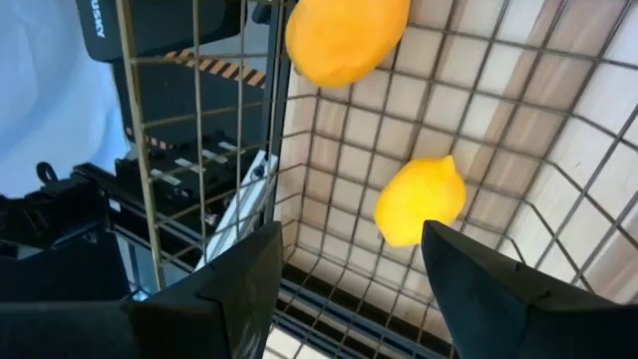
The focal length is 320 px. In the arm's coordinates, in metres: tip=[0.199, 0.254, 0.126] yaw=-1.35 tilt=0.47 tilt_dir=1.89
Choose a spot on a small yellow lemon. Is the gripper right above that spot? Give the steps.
Small yellow lemon: pixel (422, 197)
Going straight down, the gripper lands at: (427, 141)
Gap right in the image: about 0.007 m
Gap up in the image: about -0.022 m
Image right, in the arm's axes = (cos(yaw), sin(yaw)) = (cos(-1.35), sin(-1.35)) = (0.219, -0.976)
Image up, in the arm's axes = (-sin(yaw), cos(yaw)) = (0.976, 0.219)
Move = gap right * image right + gap up * image up = 0.007 * (0.219, -0.976) + (-0.022) * (0.976, 0.219) = (-0.020, -0.012) m
New position = tip + move = (0.199, 0.254) + (-0.020, -0.012) = (0.179, 0.242) m
Distance to move = sqrt((-0.020)^2 + (-0.012)^2) = 0.023 m
Lined up (within 0.02 m)? 0.023 >= 0.02, so no
